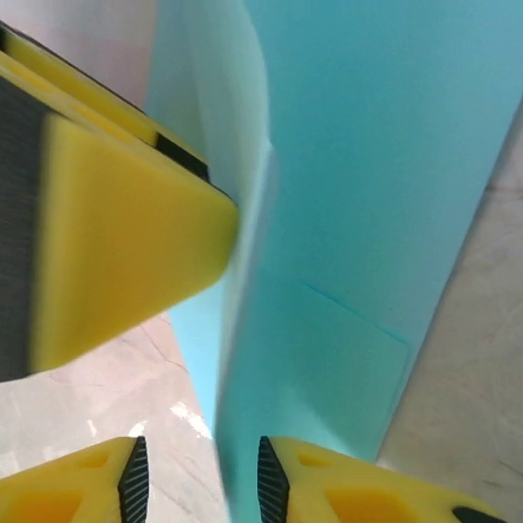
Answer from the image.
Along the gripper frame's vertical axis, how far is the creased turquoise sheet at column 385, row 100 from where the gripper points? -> You'd move 2.6in up.
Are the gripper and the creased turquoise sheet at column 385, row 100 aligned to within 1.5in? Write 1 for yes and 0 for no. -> 0
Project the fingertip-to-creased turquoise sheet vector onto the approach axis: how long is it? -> Looks like 0.8in.
